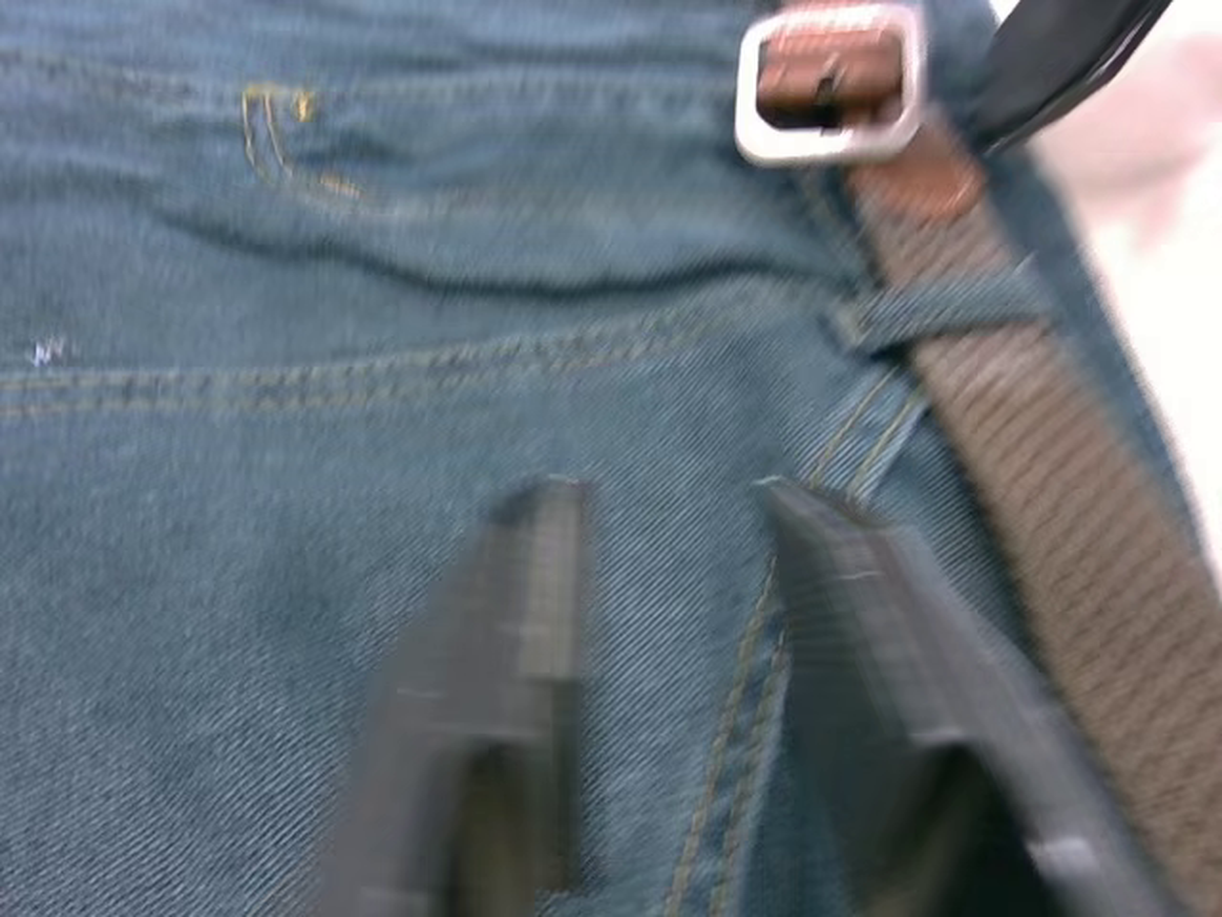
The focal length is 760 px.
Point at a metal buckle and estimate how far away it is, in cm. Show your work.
Pixel: (766, 144)
Opposite edges: (737, 85), (923, 85)
Apparent size = 923 - 737 = 186 px
Real size: about 4.4 cm
Depth = focal length * real size / apparent size = 760 * 4.4 / 186 = 18.0 cm
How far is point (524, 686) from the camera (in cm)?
6.2
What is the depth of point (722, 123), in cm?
18.9
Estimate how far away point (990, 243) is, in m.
0.16
